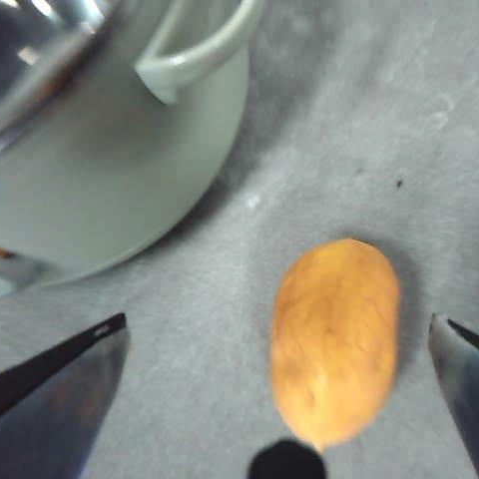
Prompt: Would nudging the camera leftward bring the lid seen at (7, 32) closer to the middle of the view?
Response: yes

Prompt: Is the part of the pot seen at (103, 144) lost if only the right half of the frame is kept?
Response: yes

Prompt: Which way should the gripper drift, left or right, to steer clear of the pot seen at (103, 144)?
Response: right

